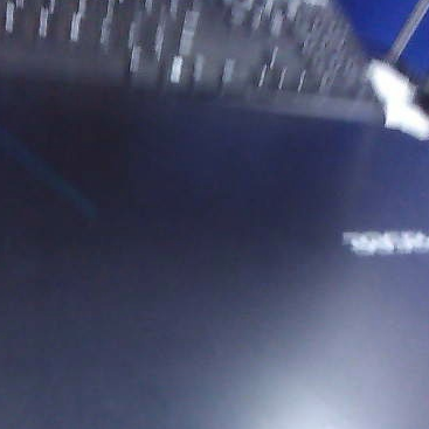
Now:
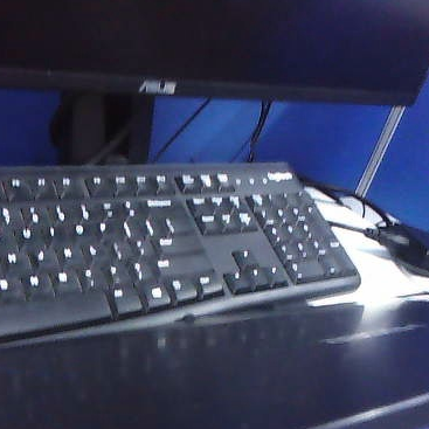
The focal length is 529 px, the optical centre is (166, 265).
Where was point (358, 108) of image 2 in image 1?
out of view
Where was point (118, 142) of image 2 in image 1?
out of view
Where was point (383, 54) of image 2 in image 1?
out of view
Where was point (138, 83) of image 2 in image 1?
out of view
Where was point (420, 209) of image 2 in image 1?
out of view
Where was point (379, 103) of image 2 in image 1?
out of view
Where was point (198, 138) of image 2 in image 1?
out of view
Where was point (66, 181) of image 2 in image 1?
out of view
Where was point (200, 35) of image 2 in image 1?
out of view
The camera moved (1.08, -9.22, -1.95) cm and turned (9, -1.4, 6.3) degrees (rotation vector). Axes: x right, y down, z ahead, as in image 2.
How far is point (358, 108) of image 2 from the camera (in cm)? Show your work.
Same point in image 1: out of view, so can't triangulate
Depth ≈ 73.3 cm
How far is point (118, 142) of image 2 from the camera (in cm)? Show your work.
Same point in image 1: out of view, so can't triangulate
Depth ≈ 43.9 cm
